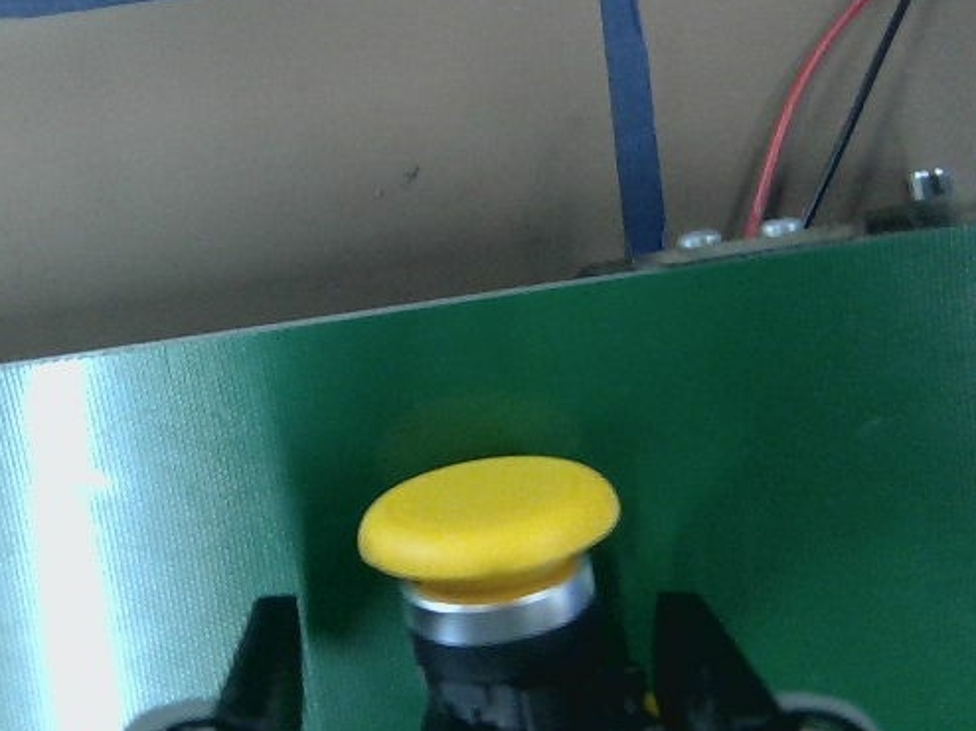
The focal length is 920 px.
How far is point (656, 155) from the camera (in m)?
0.228
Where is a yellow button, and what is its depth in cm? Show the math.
Pixel: (488, 528)
Endpoints: (362, 556), (618, 504)
Size in pixels = sqrt((618 - 362)^2 + (556 - 504)^2) = 261 px
Actual size ≈ 4.2 cm
Depth = focal length * actual size / size in pixels = 920 * 4.2 / 261 = 14.8 cm
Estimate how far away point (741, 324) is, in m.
0.160
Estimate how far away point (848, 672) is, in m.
0.160
